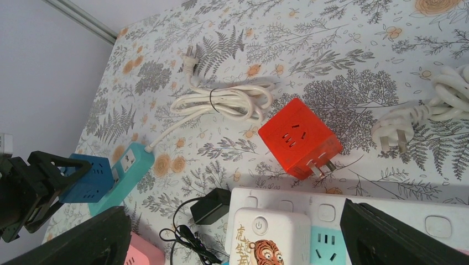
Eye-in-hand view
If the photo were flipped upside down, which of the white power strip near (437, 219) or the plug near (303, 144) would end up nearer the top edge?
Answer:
The white power strip
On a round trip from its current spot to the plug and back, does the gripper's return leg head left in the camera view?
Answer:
Yes
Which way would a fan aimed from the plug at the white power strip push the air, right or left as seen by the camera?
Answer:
Right
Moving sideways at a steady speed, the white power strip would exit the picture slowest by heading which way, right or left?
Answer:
Left
